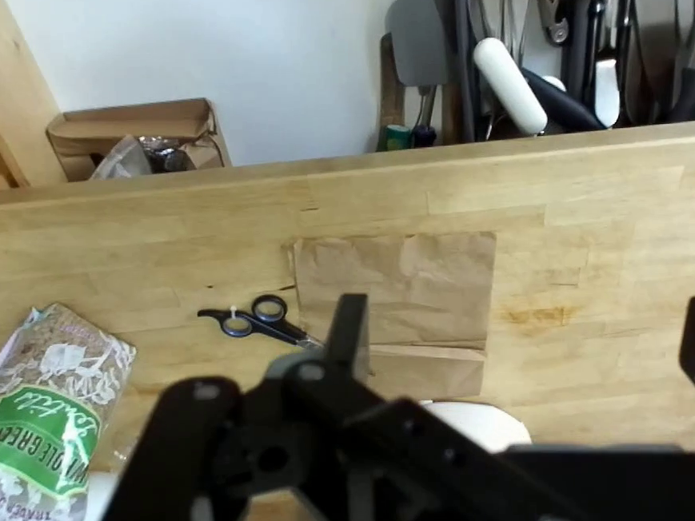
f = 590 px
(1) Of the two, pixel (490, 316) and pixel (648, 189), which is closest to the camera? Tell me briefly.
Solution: For pixel (490, 316) versus pixel (648, 189), closer to the camera is pixel (648, 189).
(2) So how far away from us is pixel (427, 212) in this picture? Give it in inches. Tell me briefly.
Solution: The estimated depth of pixel (427, 212) from the camera is 17.8 inches.
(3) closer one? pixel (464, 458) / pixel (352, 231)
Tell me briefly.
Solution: Between pixel (352, 231) and pixel (464, 458), the nearer to the camera turns out to be pixel (464, 458).
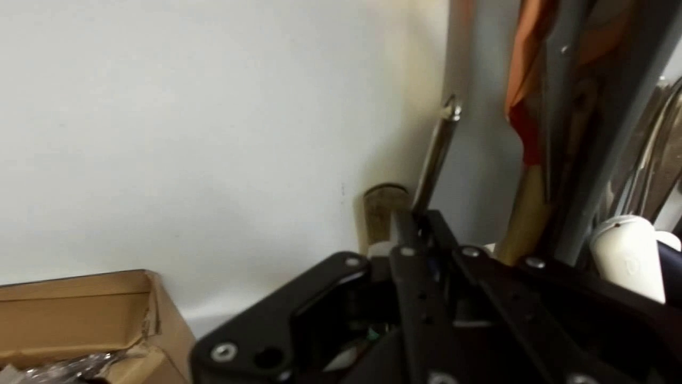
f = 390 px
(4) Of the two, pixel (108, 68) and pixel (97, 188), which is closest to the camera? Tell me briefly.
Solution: For pixel (108, 68) versus pixel (97, 188), closer to the camera is pixel (108, 68).
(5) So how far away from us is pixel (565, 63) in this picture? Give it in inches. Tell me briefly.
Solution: The estimated depth of pixel (565, 63) from the camera is 6.7 inches.
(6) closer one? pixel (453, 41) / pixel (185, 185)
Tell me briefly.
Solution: Between pixel (185, 185) and pixel (453, 41), the nearer to the camera turns out to be pixel (453, 41).
